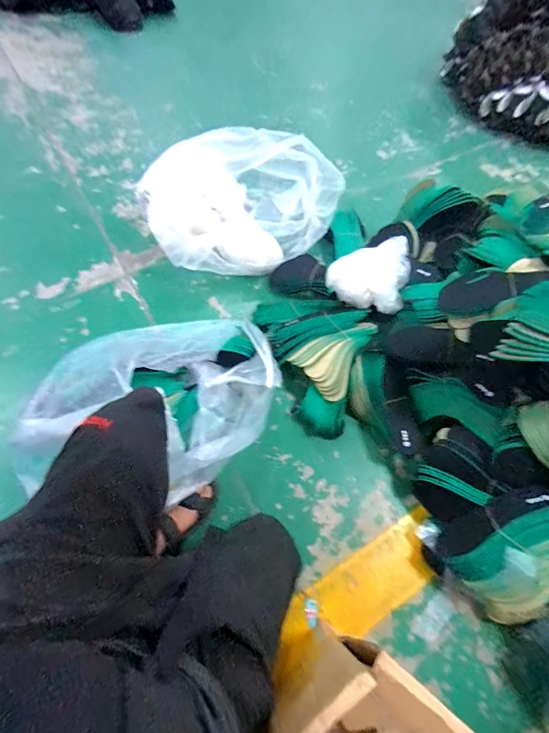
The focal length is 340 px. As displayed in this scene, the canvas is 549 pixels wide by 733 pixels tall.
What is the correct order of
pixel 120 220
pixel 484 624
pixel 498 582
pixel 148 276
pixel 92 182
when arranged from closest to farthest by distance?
pixel 498 582 < pixel 484 624 < pixel 148 276 < pixel 120 220 < pixel 92 182

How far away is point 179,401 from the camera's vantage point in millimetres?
816

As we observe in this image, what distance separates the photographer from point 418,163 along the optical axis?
59.37 inches

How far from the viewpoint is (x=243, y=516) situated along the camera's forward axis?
30.61 inches

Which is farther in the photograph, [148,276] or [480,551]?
[148,276]

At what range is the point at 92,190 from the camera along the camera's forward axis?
1325mm

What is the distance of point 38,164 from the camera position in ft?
4.43

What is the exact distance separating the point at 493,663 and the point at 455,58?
92.46 inches

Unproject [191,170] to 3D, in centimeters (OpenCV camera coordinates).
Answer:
(-26.3, -62.0, 107.1)

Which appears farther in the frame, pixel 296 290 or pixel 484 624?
pixel 296 290

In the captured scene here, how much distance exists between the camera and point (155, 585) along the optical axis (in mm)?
437

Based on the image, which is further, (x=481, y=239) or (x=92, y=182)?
(x=92, y=182)

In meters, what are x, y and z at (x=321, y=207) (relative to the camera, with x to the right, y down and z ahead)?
(0.151, -0.512, 1.089)

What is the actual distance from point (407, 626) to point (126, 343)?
837 mm

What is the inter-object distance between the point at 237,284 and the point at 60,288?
56.0 cm

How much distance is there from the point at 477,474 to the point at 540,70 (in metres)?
1.79

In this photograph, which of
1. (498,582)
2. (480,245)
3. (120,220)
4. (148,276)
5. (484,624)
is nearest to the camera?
(498,582)

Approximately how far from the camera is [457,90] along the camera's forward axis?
1.72 m

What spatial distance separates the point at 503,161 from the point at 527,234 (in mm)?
835

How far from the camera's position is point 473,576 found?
25.98 inches

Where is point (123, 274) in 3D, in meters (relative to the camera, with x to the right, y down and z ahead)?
(-0.506, -0.307, 1.127)

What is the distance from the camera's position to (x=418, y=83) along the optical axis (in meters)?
1.80

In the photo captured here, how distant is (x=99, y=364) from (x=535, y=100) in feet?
6.49
